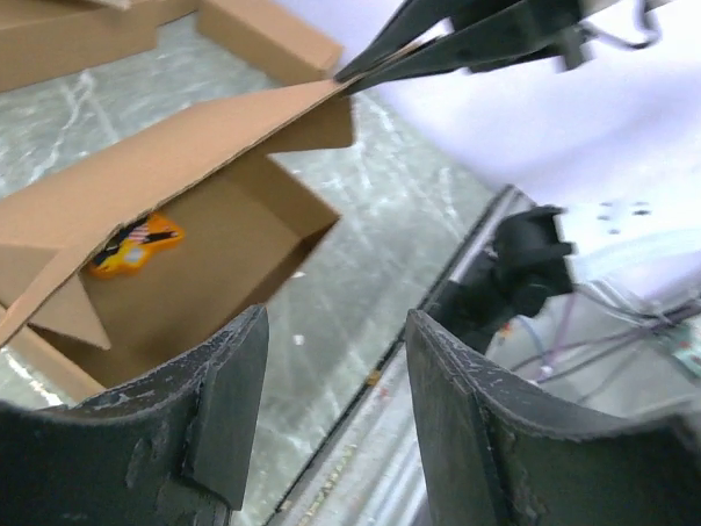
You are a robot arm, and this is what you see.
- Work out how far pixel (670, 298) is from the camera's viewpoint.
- roughly 0.692 meters
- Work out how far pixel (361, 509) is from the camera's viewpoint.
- roughly 0.368 meters
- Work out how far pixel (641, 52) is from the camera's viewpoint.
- roughly 0.560 meters
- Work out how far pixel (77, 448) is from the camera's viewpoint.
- roughly 0.048 meters
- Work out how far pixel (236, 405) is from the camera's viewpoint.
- roughly 0.109 meters
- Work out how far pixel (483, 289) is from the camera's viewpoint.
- roughly 0.485 meters
